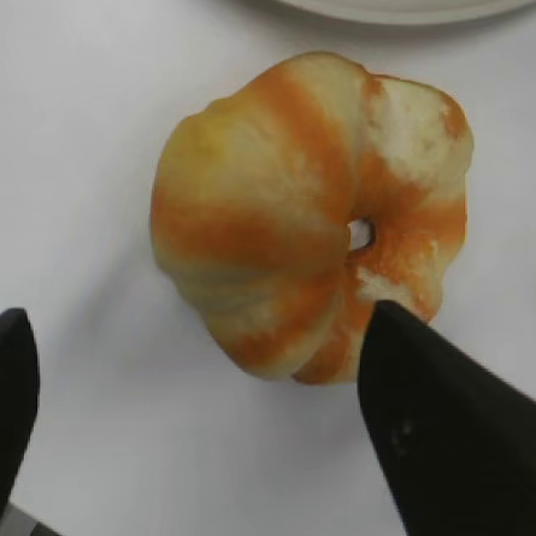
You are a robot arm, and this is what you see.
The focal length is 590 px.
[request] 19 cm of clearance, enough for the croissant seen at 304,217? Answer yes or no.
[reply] Yes.
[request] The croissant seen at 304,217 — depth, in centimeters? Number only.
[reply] 13.2
